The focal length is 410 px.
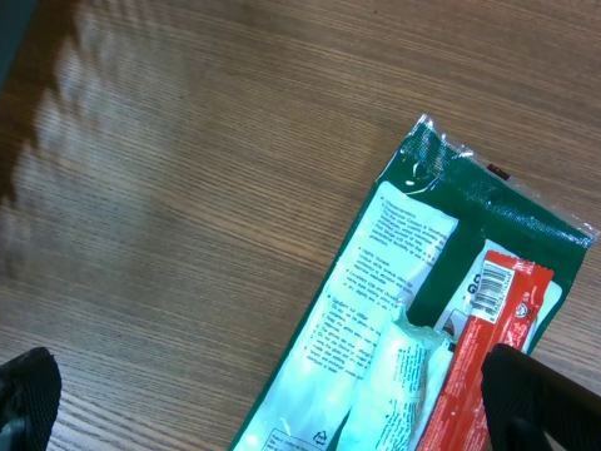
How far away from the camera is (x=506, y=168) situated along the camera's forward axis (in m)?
0.272

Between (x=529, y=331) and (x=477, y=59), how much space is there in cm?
17.6

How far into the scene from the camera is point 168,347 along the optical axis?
0.241 metres

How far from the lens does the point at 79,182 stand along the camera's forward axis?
0.809 feet

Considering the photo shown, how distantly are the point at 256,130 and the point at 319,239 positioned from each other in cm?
8.1

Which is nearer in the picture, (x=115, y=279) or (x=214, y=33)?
(x=115, y=279)

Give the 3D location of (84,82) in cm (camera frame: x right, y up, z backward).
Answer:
(-14.0, 9.3, -25.4)

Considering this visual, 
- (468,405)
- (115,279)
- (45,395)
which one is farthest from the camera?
(115,279)

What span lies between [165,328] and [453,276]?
6.91 inches

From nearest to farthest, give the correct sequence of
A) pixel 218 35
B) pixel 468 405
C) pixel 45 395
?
1. pixel 45 395
2. pixel 468 405
3. pixel 218 35

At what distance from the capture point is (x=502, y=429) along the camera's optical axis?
3.31 inches

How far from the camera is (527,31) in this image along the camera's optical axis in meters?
0.283

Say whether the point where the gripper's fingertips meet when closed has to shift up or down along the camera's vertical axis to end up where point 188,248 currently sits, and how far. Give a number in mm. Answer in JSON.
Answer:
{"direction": "up", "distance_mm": 20}

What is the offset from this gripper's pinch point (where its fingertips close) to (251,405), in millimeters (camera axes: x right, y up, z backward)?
(-23, -74, -147)

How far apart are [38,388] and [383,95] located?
0.815ft

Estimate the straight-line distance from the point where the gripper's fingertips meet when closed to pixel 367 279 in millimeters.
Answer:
151

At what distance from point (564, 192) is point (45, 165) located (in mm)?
333

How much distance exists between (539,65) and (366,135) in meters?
0.128

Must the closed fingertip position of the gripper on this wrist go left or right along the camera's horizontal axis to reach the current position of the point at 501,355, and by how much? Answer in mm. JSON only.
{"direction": "right", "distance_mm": 49}

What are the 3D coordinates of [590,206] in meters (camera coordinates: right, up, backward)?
(0.187, 0.013, -0.274)

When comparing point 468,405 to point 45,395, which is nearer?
point 45,395

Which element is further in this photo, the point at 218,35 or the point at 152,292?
the point at 218,35

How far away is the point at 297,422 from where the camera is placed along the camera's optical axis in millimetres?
223

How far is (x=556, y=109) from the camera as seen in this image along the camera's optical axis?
0.279 metres

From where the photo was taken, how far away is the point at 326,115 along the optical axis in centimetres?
26.5

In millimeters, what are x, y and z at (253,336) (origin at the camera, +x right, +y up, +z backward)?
(-29, -68, -246)

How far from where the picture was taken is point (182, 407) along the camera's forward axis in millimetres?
238
